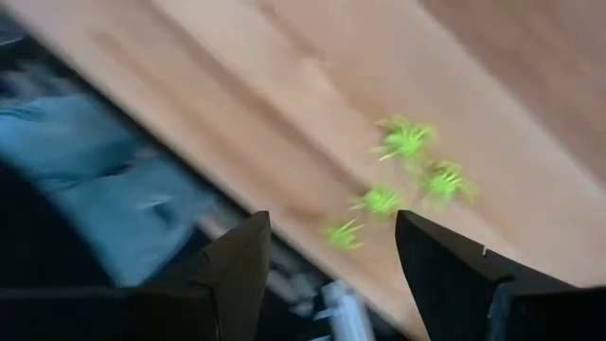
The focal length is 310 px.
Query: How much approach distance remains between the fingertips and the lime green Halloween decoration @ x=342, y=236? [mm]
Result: 97 millimeters ahead.
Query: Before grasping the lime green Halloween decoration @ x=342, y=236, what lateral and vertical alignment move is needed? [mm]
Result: Roughly 13 millimeters right and 68 millimeters down.
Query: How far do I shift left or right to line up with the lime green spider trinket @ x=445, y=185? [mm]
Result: 63 millimeters right, more or less.
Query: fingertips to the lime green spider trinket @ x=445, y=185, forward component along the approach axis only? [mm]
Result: The lime green spider trinket @ x=445, y=185 is 56 millimeters ahead.
